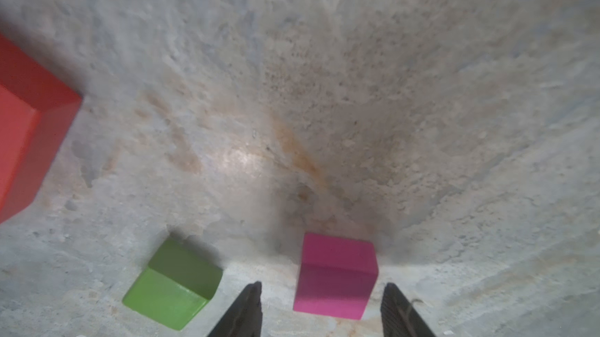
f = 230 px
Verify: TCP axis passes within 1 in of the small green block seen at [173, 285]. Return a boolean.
False
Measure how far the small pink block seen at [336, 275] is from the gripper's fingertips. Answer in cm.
approx 1 cm
